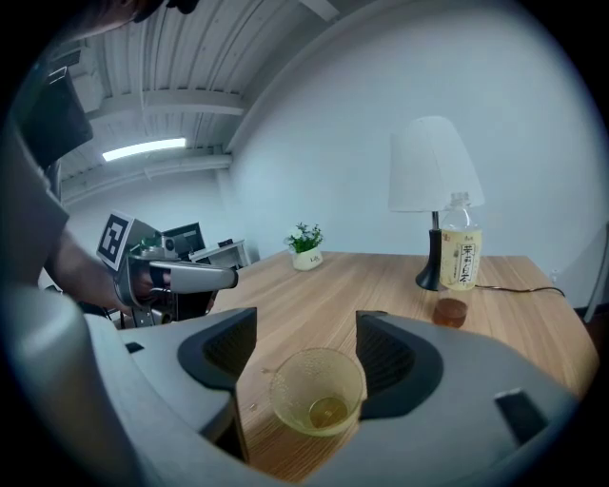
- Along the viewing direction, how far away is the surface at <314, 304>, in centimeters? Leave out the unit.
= 34.4
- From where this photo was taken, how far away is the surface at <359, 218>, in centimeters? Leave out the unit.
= 111.4
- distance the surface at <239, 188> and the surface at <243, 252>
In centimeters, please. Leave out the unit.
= 134.0
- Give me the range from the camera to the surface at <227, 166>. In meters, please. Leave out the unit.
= 2.613
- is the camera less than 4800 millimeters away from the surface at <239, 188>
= Yes
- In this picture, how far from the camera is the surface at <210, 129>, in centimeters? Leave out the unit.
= 195.2
